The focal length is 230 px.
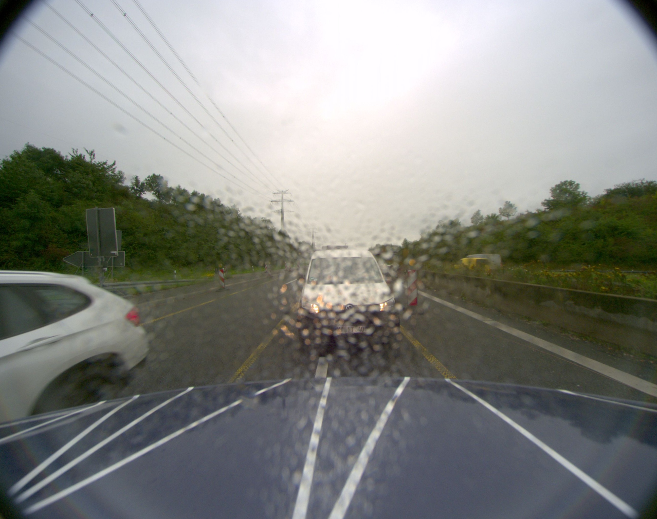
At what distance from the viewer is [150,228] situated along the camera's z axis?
27.6 metres

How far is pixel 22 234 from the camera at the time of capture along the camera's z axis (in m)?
20.4

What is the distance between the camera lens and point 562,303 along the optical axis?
15.3ft

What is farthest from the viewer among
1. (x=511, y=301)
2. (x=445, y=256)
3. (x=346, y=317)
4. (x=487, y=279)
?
(x=445, y=256)

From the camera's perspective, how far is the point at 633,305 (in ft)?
13.8

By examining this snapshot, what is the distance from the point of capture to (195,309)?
8.28 m

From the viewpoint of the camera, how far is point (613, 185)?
189 feet

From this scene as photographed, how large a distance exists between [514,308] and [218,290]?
12.6m

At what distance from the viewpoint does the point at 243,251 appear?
42.9 meters

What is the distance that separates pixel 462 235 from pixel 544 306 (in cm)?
7378

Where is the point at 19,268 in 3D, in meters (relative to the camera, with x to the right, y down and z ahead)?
(-26.71, 0.56, 19.88)

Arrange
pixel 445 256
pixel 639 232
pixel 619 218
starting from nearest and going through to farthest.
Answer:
pixel 639 232 → pixel 619 218 → pixel 445 256

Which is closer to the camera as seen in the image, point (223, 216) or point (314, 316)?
point (314, 316)

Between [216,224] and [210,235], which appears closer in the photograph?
[210,235]

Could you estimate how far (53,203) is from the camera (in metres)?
25.2

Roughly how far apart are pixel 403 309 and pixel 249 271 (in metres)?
33.8

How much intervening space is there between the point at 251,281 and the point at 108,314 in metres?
17.5

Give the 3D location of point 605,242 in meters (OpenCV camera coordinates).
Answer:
(43.83, -3.13, 36.65)

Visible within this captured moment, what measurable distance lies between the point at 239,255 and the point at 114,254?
33119mm

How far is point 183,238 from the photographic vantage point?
32630 mm

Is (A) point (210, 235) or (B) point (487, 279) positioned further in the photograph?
(A) point (210, 235)

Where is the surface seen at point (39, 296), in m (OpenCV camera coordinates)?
(-2.44, 0.29, 1.94)

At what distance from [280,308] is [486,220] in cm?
7980
